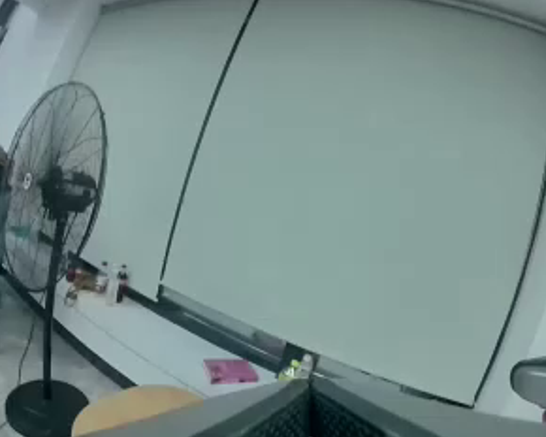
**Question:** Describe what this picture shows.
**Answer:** A tilted indoor view shows large pale blinds above a white ledge holding some bottles and a pink item, with a black standing fan on the left and a gripper at the bottom edge.

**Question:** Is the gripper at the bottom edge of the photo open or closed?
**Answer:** It looks closed, with its two dark textured pads meeting.

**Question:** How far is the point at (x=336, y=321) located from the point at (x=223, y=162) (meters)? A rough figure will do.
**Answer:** 1.0 meters

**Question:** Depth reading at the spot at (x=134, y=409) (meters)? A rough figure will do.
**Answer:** 0.8 meters

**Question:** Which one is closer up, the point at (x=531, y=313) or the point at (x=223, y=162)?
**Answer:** The point at (x=531, y=313)

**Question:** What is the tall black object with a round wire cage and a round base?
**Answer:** a pedestal fan

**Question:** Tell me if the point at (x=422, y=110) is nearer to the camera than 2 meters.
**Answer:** Yes

